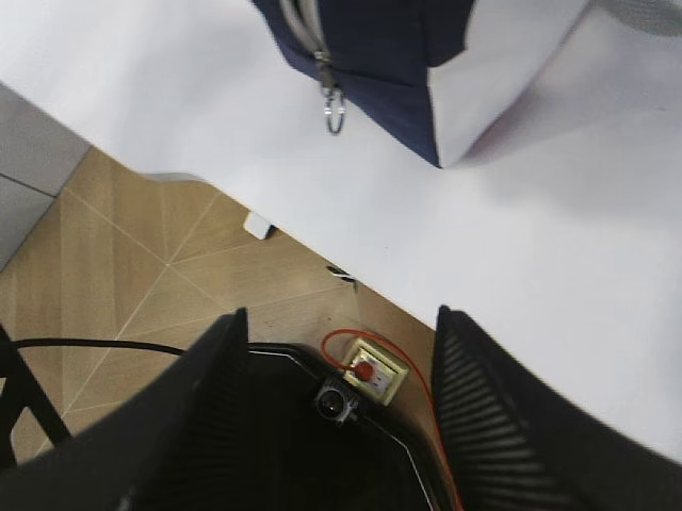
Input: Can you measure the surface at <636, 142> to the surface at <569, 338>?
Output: They're about 12.7 cm apart.
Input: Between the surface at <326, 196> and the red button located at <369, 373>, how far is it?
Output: Around 77.6 cm, point to point.
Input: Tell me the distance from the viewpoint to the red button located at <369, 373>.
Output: Maybe 107.3 cm.
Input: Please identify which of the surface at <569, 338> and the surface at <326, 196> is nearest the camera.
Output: It looks like the surface at <569, 338> is nearer.
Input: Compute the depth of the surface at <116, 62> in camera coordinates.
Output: About 44.7 cm from the camera.
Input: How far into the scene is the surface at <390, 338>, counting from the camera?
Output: Roughly 108.6 cm from the viewpoint.
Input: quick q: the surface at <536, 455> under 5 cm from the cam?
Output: No
